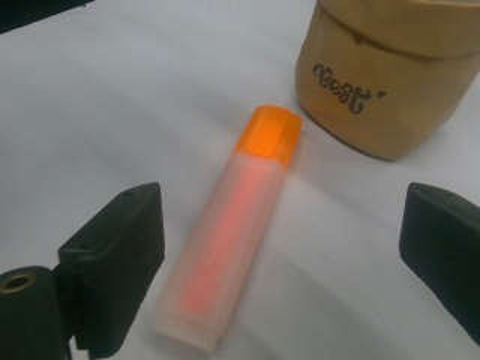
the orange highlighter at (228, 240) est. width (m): 0.026
